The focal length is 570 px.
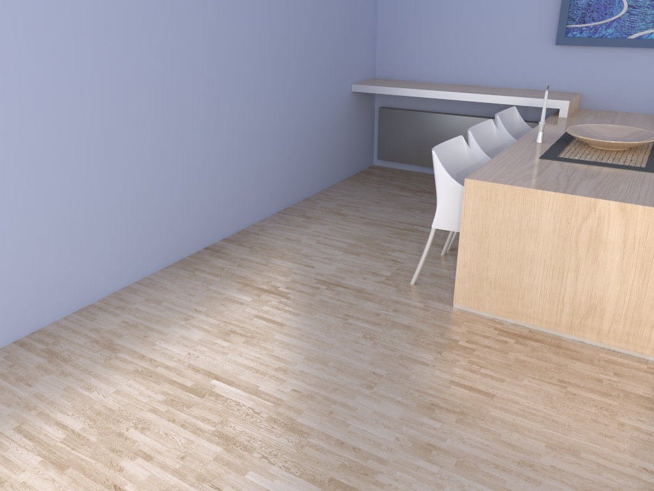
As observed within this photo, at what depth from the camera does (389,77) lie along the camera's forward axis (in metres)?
5.30

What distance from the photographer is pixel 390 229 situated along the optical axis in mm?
4102

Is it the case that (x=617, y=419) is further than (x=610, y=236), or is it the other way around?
(x=610, y=236)

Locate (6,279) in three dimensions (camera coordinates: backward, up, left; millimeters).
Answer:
(-2672, -161, 1511)

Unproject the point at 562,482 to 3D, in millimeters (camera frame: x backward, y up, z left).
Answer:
(-1943, -812, -810)

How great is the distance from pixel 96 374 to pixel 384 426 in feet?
4.25

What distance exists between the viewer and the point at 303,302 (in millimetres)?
3117

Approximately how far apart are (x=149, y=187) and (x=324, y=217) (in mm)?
1460

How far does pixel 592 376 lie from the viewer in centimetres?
249

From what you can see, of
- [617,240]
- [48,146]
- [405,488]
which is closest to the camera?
[405,488]

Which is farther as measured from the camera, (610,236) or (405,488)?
(610,236)

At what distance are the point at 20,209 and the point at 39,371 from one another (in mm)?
757

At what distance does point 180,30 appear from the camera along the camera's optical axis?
325 centimetres

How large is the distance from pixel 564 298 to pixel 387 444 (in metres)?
1.19

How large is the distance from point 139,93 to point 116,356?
1.42 metres

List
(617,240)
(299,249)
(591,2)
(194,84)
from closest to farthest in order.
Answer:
(617,240) → (194,84) → (299,249) → (591,2)

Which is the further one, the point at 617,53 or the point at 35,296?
the point at 617,53

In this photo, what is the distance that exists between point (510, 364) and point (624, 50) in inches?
116

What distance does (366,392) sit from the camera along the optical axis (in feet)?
7.85

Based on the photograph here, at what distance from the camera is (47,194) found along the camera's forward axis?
2760mm

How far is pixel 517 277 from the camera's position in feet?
9.20

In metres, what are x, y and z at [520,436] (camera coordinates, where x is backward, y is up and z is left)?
(-2.15, -0.72, -0.73)

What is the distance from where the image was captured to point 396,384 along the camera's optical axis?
2.44 m
